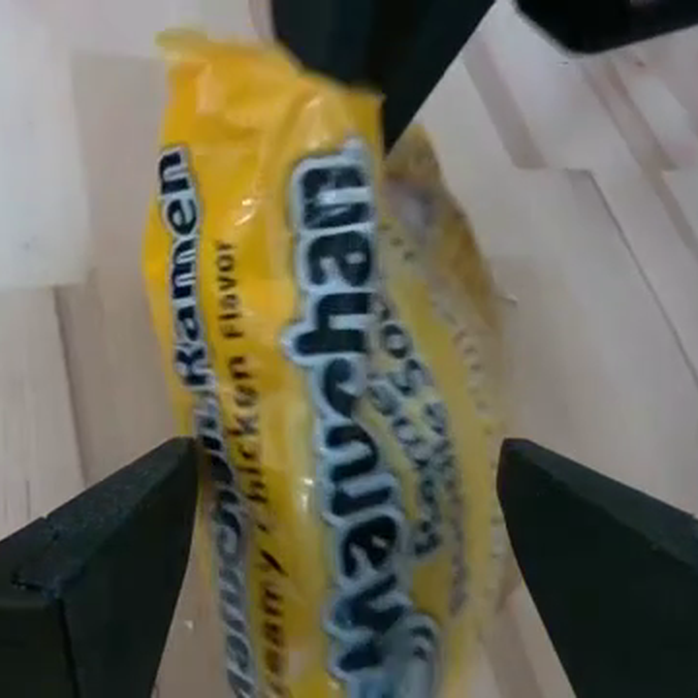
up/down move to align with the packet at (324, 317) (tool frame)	up: 1.1 inches
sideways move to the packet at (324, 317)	left: 0.2 inches
